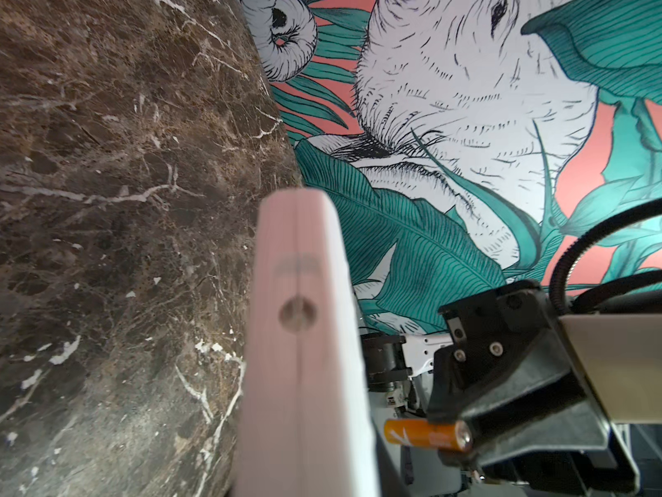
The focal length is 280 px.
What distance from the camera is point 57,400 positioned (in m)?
0.18

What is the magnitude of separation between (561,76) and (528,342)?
0.65 meters

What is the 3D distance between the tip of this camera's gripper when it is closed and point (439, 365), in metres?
0.11

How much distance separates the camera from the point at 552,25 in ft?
1.77

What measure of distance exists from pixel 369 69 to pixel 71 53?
55.6 centimetres

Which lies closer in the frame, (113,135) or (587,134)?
(113,135)

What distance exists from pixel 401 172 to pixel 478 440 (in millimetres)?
631

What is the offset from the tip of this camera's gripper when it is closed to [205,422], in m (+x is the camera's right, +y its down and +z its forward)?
(-0.120, 0.115, 0.183)

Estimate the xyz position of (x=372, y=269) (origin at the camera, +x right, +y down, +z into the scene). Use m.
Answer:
(0.113, 0.052, 0.798)

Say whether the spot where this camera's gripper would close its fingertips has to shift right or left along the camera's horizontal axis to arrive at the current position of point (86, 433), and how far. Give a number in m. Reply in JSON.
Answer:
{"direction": "left", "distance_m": 0.164}

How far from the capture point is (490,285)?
735 mm

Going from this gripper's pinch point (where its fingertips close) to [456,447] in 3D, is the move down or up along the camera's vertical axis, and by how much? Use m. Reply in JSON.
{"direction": "down", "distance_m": 0.025}

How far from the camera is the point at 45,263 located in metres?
0.18

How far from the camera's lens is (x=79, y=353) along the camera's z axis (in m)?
0.19

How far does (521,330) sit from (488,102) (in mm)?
594

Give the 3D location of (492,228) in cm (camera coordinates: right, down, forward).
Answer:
(38.1, -4.6, 68.8)

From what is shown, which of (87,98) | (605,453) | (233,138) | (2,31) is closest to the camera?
(605,453)

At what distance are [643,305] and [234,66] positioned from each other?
58.6cm

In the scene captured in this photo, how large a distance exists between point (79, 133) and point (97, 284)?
4.82 inches

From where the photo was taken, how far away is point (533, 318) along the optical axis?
0.527ft

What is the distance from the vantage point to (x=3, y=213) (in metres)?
0.17

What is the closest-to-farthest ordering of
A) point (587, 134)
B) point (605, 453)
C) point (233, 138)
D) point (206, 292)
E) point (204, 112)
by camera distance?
point (605, 453), point (206, 292), point (204, 112), point (233, 138), point (587, 134)

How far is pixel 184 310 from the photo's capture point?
28.2 centimetres

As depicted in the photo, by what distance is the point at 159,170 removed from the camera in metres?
0.29

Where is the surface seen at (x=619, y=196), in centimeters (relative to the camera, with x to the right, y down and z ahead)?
(59.2, -10.0, 61.0)

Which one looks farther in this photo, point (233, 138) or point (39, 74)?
point (233, 138)
